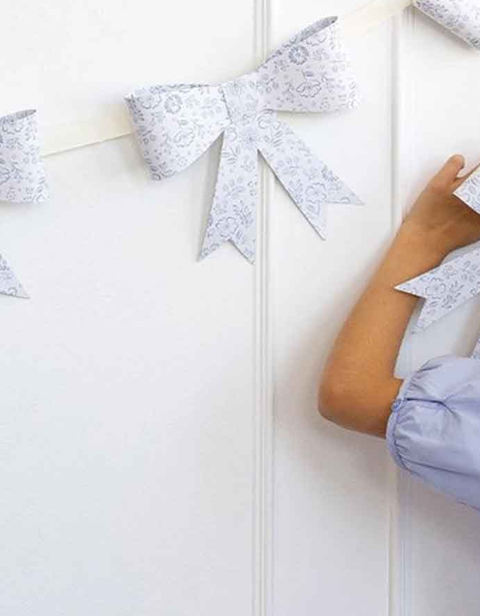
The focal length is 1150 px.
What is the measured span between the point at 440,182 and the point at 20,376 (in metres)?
0.49

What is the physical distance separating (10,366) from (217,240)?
0.26 meters

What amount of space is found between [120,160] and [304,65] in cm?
22

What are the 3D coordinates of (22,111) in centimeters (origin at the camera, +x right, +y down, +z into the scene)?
(-23, -21, 121)

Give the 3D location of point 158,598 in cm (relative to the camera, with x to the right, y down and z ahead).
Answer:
(-9, 32, 125)

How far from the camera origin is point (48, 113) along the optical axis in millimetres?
1238

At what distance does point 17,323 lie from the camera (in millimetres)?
1238

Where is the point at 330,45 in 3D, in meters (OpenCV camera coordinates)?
(0.09, -0.27, 1.21)

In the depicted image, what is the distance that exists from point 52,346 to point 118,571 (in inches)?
10.1

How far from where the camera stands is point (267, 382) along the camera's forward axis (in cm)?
126

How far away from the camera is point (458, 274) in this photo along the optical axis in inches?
48.7

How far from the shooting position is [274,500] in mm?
1258

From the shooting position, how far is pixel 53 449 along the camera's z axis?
1243mm

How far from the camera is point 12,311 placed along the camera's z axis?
1237 millimetres

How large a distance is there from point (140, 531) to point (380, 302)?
0.36 m

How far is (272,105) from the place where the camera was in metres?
1.24

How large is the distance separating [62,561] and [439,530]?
41 centimetres

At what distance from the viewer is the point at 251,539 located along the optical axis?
1257mm
